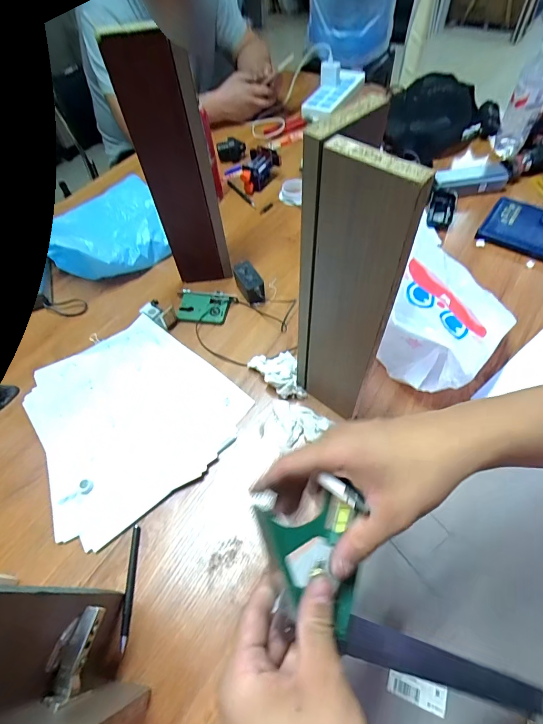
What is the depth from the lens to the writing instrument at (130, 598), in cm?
47.3
